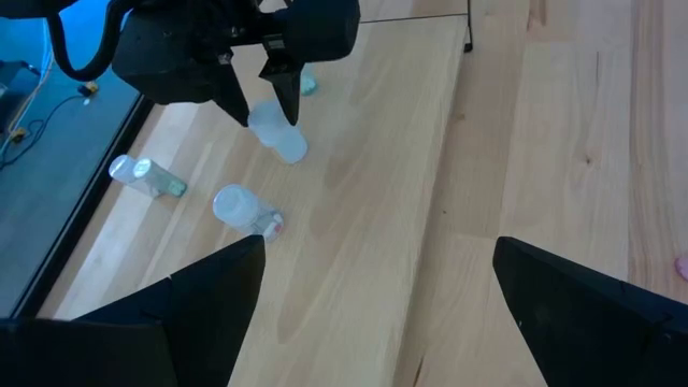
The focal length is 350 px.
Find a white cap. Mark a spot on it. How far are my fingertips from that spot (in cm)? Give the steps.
Where the fingertips would meet: pixel (379, 258), depth ~ 11.0 cm
White cap: pixel (234, 202), depth ~ 27.9 cm
Ahead = object depth - fingertip depth = 27.9 - 11.0 = 16.9 cm
Right of the fingertips ~ -10.0 cm
Down from the fingertips ~ -1.5 cm
Straight-line distance = sqrt(ahead**2 + right**2 + down**2) = sqrt(16.9**2 + (-10.0)**2 + (-1.5)**2) = 19.7 cm
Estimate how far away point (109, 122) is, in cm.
219.0
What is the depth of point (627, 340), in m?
0.061
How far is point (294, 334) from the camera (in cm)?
28.2
